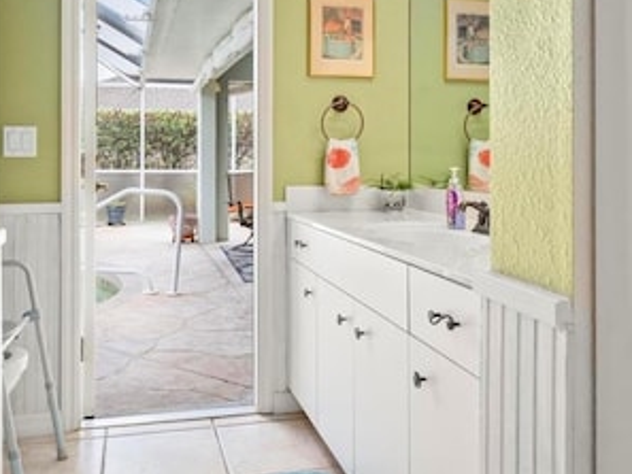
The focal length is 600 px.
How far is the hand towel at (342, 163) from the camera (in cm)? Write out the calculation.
Opposite edges: (340, 139), (343, 195)
True size ~ 24.2 cm
Size in the image = sqrt((343 - 340)**2 + (195 - 139)**2) = 56 px
Depth = focal length * true size / size in the image = 600 * 24.2 / 56 = 259.3 cm
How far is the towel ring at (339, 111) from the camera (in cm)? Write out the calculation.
Opposite edges: (342, 94), (342, 140)
True size ~ 20.1 cm
Size in the image = 140 - 94 = 46 px
Depth = focal length * true size / size in the image = 600 * 20.1 / 46 = 262.2 cm
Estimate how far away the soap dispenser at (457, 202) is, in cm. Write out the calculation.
Opposite edges: (451, 167), (457, 229)
True size ~ 23.1 cm
Size in the image = sqrt((457 - 451)**2 + (229 - 167)**2) = 62 px
Depth = focal length * true size / size in the image = 600 * 23.1 / 62 = 223.5 cm
